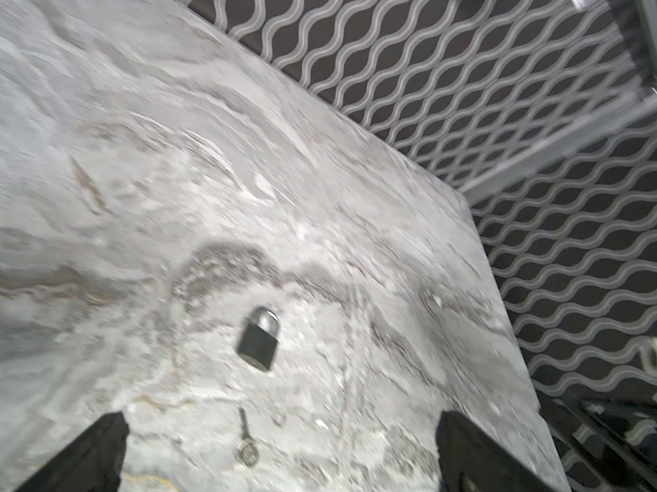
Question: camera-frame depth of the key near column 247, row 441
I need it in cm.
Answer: 25.9 cm.

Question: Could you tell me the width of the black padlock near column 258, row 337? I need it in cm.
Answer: About 3.5 cm across.

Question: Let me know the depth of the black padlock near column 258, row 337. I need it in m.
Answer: Approximately 0.292 m.

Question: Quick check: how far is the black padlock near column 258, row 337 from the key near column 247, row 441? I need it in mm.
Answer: Somewhere around 77 mm.

